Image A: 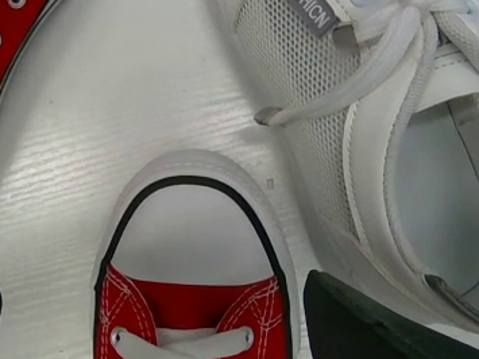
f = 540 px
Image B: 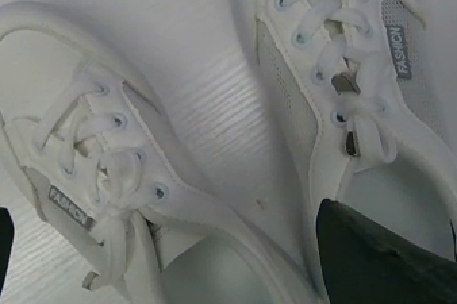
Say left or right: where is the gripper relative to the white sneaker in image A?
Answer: left
